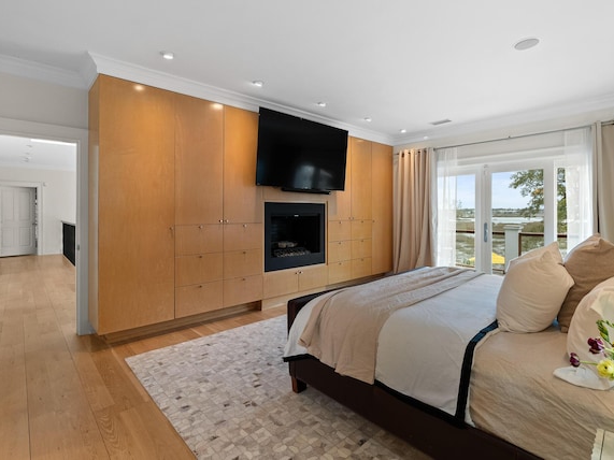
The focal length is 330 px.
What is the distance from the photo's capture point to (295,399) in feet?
7.22

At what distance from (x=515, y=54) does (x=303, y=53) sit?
1.83 m

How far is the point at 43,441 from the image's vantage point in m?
1.85

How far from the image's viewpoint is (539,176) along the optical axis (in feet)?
14.1

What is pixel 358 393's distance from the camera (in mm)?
1859

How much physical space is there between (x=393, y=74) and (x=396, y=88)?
0.38 metres

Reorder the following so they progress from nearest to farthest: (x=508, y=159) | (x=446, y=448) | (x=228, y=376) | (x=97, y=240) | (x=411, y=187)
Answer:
1. (x=446, y=448)
2. (x=228, y=376)
3. (x=97, y=240)
4. (x=508, y=159)
5. (x=411, y=187)

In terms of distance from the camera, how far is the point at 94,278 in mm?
3189

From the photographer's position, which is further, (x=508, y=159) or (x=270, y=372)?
(x=508, y=159)

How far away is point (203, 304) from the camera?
3659 millimetres

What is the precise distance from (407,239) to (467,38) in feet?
11.7

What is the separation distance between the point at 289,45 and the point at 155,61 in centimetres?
129

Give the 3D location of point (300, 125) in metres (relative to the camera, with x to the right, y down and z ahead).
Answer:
(-0.08, -1.38, 4.28)

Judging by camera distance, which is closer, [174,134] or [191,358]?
[191,358]

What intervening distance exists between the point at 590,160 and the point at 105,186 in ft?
17.4

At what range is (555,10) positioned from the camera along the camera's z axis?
6.99 feet

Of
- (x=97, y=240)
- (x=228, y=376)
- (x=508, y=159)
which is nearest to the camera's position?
(x=228, y=376)

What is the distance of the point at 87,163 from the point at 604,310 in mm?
4070

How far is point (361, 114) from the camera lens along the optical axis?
4510mm

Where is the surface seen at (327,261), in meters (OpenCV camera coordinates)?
(0.32, 0.48, 4.92)

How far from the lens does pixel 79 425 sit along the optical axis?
1980 mm

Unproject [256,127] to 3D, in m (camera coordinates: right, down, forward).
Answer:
(-0.61, -1.26, 4.02)

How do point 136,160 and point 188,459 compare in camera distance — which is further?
point 136,160
